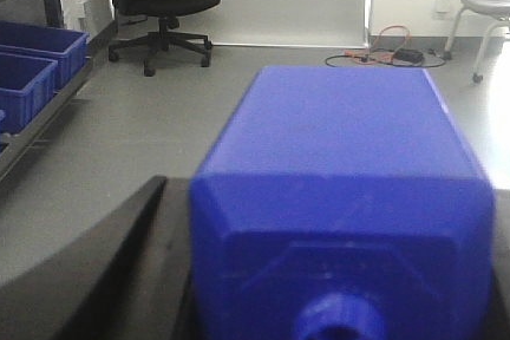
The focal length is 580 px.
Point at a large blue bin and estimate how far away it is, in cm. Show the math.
Location: (342, 197)
Edge pixels: (191, 236), (490, 236)
Apparent span = 490 - 191 = 299 px
True span: about 4.0 cm
Depth = focal length * true span / apparent span = 580 * 4.0 / 299 = 7.8 cm
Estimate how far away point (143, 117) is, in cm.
262.2
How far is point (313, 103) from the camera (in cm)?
10.7
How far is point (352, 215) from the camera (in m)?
0.075
